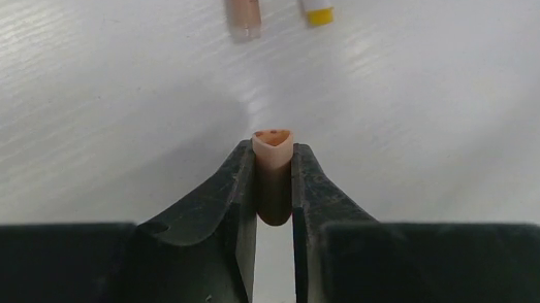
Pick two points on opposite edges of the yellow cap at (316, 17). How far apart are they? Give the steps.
Physical size ≈ 1.1 cm
Edge pixels: (307, 19), (333, 15)
Apparent size = √((333 − 307)² + (19 − 15)²) = 26 px
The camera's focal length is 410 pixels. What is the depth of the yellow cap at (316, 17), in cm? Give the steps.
Distance from the camera = focal length × physical size ÷ apparent size = 410 × 1.1 ÷ 26 = 17.3 cm
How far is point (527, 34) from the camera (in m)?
0.234
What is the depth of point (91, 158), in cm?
15.8
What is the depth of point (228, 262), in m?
0.074
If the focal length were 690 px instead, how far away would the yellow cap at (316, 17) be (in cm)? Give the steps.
Distance from the camera = focal length × physical size ÷ apparent size = 690 × 1.1 ÷ 26 = 29.2 cm
